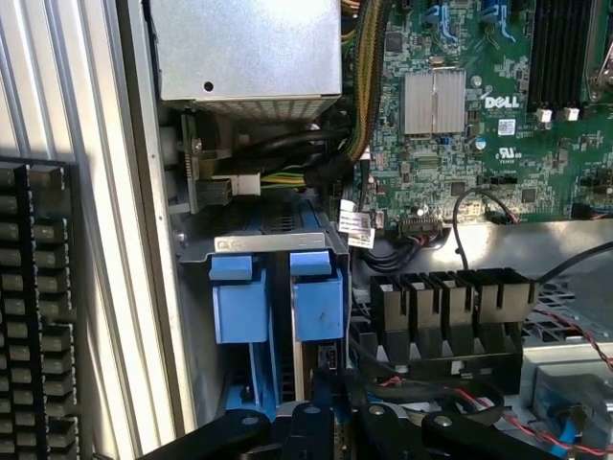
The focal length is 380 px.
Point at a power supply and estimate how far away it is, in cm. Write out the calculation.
Position in the image: (244, 49)
Edge pixels: (157, 60), (340, 60)
Apparent size = 340 - 157 = 183 px
Actual size ≈ 6.1 cm
Distance from the camera = focal length × actual size / apparent size = 380 × 6.1 / 183 = 12.7 cm
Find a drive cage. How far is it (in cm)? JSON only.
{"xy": [191, 251], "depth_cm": 15.0}
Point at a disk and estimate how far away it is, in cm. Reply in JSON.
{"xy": [316, 307], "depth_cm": 15.7}
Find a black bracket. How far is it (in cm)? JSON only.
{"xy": [450, 307], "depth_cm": 22.7}
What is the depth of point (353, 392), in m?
0.121
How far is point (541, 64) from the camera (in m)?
0.265
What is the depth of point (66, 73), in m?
0.274
